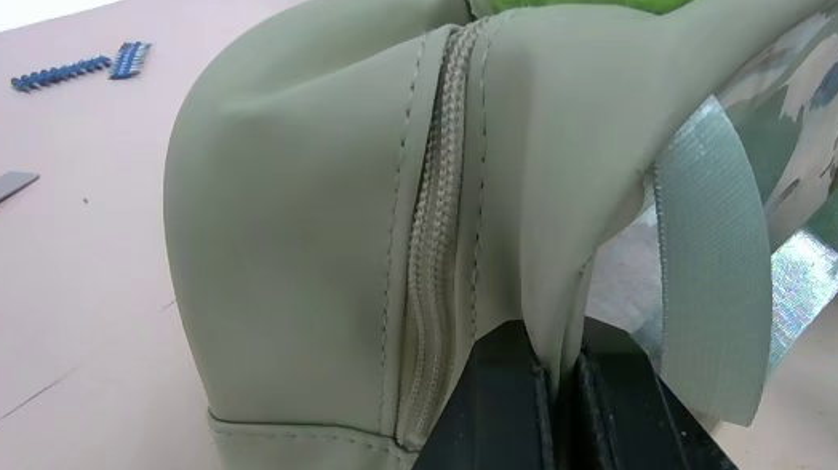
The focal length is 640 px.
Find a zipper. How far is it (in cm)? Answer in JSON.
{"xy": [434, 224], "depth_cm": 9.8}
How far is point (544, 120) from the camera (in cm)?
8.8
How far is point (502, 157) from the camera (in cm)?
9.3
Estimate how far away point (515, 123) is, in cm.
9.1
